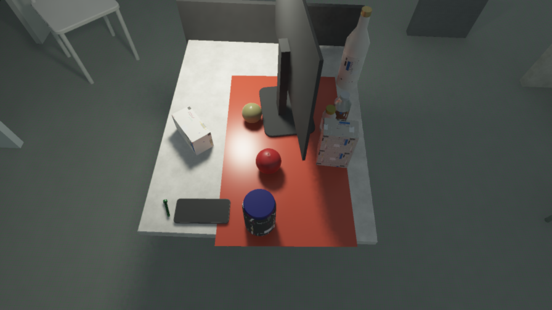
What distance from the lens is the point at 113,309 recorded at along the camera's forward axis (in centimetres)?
163.3

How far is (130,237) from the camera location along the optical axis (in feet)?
5.989

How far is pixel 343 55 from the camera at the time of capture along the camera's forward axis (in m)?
1.110

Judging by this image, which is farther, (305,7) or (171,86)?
(171,86)

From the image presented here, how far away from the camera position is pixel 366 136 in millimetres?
2227

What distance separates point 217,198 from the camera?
0.955 metres

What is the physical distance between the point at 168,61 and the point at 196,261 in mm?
1587

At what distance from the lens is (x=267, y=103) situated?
114.9 cm

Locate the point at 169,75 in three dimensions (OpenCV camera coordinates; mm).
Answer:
(-805, -601, 2494)

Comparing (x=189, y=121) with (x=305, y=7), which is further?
(x=189, y=121)

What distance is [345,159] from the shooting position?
988mm

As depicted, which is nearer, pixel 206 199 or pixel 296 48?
pixel 296 48

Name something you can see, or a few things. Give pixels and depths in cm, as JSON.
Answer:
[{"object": "box", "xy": [193, 130], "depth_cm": 100.2}, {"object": "monitor", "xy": [293, 75], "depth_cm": 89.5}, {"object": "jar", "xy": [259, 212], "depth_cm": 80.6}, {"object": "phone", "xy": [202, 211], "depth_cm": 93.3}]

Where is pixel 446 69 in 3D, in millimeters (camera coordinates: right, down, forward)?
(1334, -673, 2594)

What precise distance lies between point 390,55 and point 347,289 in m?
1.867

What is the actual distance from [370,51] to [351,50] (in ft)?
5.844

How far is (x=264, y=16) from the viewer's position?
4.037 feet

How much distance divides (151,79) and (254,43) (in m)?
1.417
